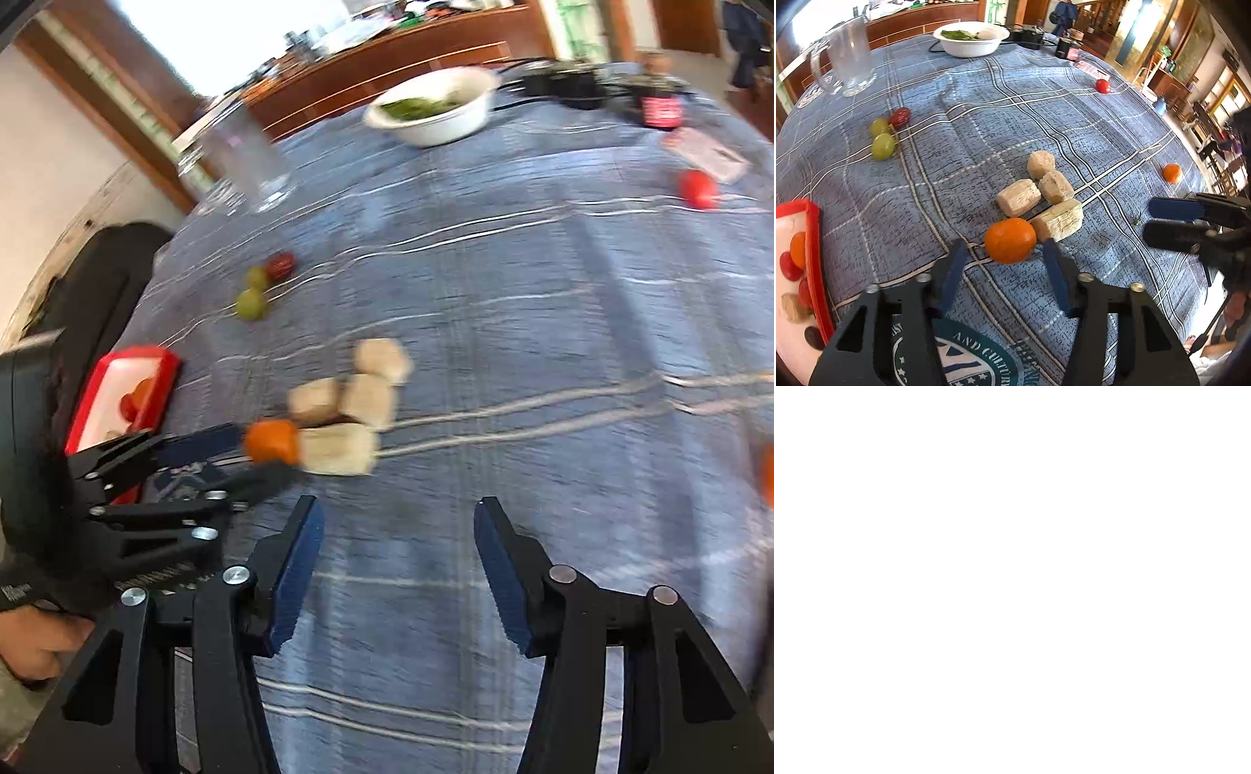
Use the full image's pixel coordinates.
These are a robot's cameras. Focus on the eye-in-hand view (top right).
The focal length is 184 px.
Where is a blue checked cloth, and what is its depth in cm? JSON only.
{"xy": [984, 118], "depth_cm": 19.5}
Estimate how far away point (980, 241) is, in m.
0.137
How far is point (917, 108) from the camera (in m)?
0.192
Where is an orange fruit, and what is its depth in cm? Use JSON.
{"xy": [1011, 241], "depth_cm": 11.1}
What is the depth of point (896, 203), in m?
0.127
